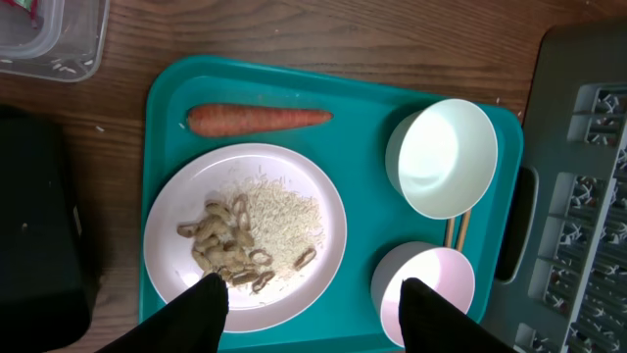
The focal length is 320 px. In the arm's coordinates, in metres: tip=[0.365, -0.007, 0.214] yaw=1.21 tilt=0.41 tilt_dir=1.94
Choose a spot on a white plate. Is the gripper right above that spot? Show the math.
White plate: pixel (236, 162)
Where the gripper would land: (242, 172)
Gap right in the image ≈ -0.006 m
Gap up in the image ≈ 0.010 m
Image right, in the arm's axes = (cos(yaw), sin(yaw)) = (cos(1.21), sin(1.21)) = (0.353, 0.936)
Image up, in the arm's axes = (-sin(yaw), cos(yaw)) = (-0.936, 0.353)
Move = gap right * image right + gap up * image up = -0.006 * (0.353, 0.936) + 0.010 * (-0.936, 0.353) = (-0.011, -0.002) m
Goal = tip + move = (0.365, -0.007) + (-0.011, -0.002) = (0.354, -0.009) m
Distance to move = sqrt((-0.011)^2 + (-0.002)^2) = 0.011 m
Lined up (within 0.02 m)? 0.011 < 0.02, so yes
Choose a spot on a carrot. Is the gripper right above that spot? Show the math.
Carrot: pixel (217, 121)
Where the gripper would land: (242, 172)
Gap right in the image ≈ -0.021 m
Gap up in the image ≈ 0.047 m
Image right, in the arm's axes = (cos(yaw), sin(yaw)) = (cos(1.21), sin(1.21)) = (0.353, 0.936)
Image up, in the arm's axes = (-sin(yaw), cos(yaw)) = (-0.936, 0.353)
Move = gap right * image right + gap up * image up = -0.021 * (0.353, 0.936) + 0.047 * (-0.936, 0.353) = (-0.051, -0.003) m
Goal = tip + move = (0.365, -0.007) + (-0.051, -0.003) = (0.314, -0.010) m
Distance to move = sqrt((-0.051)^2 + (-0.003)^2) = 0.051 m
Lined up (within 0.02 m)? 0.051 >= 0.02, so no
